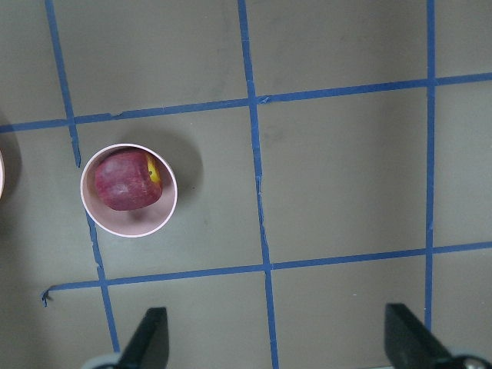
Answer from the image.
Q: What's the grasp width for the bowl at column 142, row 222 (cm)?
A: 11.9cm.
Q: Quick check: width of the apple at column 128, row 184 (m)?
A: 0.078m.
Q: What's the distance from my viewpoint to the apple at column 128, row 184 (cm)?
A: 43.3cm.
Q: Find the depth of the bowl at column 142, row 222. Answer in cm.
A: 47.9cm.
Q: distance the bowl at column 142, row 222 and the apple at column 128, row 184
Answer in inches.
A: 2.7in.
